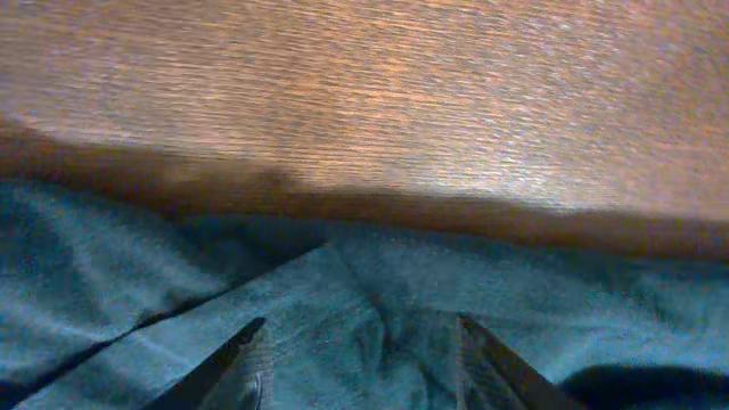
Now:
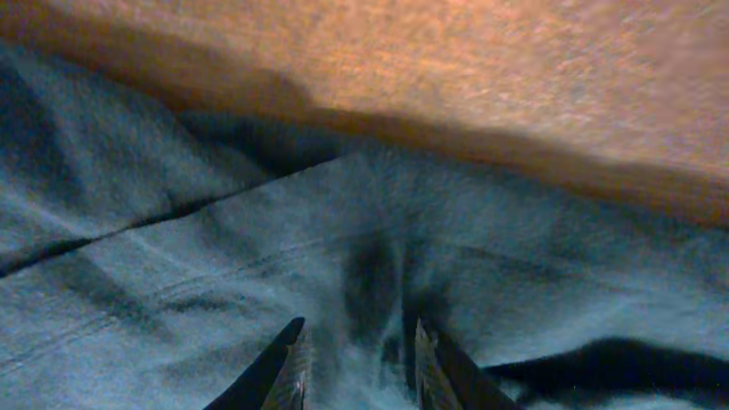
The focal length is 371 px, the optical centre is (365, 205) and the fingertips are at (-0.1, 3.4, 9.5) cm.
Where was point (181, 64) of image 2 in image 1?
[180, 176]
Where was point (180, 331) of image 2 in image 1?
out of view
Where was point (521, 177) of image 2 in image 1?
[492, 243]
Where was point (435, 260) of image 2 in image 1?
[429, 328]
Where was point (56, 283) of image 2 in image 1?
[74, 395]
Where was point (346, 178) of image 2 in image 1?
[326, 265]
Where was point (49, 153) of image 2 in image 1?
[69, 275]
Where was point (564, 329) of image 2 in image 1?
[547, 371]
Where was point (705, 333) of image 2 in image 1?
[667, 353]
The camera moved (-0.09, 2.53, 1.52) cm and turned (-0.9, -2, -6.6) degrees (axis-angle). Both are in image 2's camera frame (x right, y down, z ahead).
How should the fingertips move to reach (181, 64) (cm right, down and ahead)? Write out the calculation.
In image 1: (180, 176)
Lens distortion: small
With the camera's turn undone = (180, 176) rotated by (0.9, 2, 6.6) degrees = (200, 151)
Shift in y = 151 - 64 = 87 px
Pixels from centre = 151 - 205 = -54 px
Depth = (focal length × move down - pixels from centre × move ahead) / shift = (371 × 2.53 - (-54) × 1.52) / 87 = (938.63 - (-82.08)) / 87 = 1020.71 / 87 = 11.7 cm
Right of the camera = (x - centre x) × depth / focal length = (181 - 365) × 11.7 / 371 = -5.8 cm
Down from the camera = (y - centre y) × depth / focal length = (64 - 205) × 11.7 / 371 = -4.4 cm
From the fingertips = (right, down, depth) - fingertips = (-5.8, -4.4, 11.7) - (-0.1, 3.4, 9.5) = (-5.7, -7.8, 2.2) cm
Would closing now pinch that exact spot? no
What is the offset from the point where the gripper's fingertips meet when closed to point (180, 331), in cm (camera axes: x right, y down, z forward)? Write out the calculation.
In image 1: out of view, so can't triangulate
Depth by eye ≈ 12.6 cm
Right of the camera = (x - centre x) × depth / focal length = (180 - 365) × 12.6 / 371 = -6.3 cm
Down from the camera = (y - centre y) × depth / focal length = (331 - 205) × 12.6 / 371 = 4.3 cm
From the fingertips = (right, down, depth) - fingertips = (-6.3, 4.3, 12.6) - (-0.1, 3.4, 9.5) = (-6.2, 0.9, 3.1) cm
Would closing now pinch that exact spot? no
